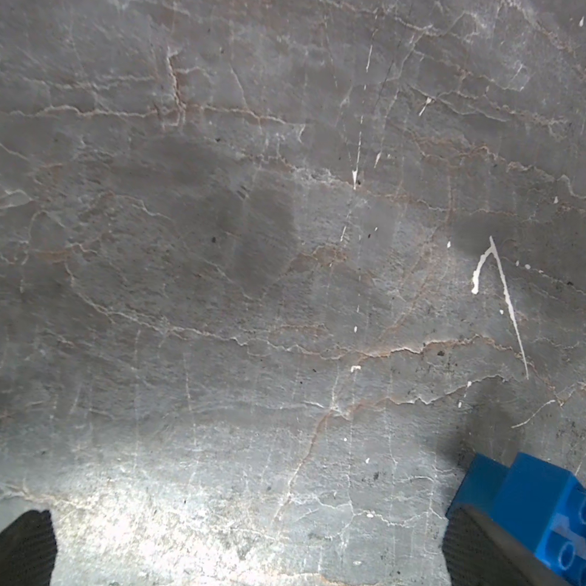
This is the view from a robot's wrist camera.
the thin white scratch near (507,299) L-R distance from jaws (cm; use signs: + is left):
-11.9
distance from camera to the thin white scratch near (507,299) (cm):
18.7
fingertip-to-dark blue brick near (545,507) distance (cm):
12.4
